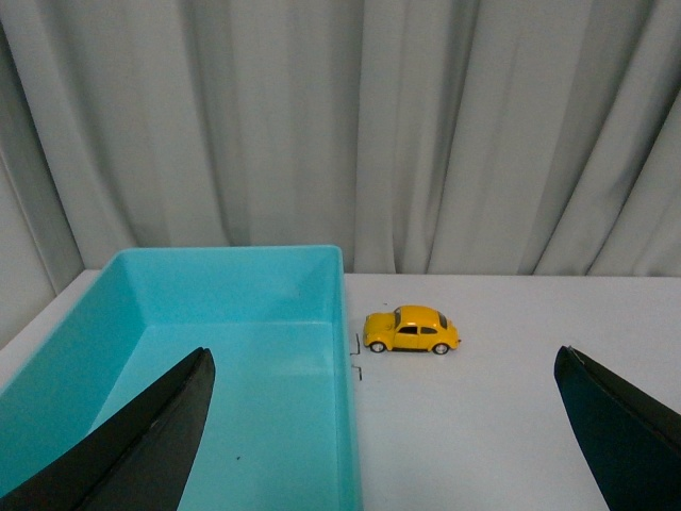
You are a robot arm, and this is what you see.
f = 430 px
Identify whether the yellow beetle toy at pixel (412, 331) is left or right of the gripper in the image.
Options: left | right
right

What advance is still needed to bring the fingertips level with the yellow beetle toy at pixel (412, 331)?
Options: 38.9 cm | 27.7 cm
27.7 cm

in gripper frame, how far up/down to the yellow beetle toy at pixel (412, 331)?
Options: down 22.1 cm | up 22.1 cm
down 22.1 cm

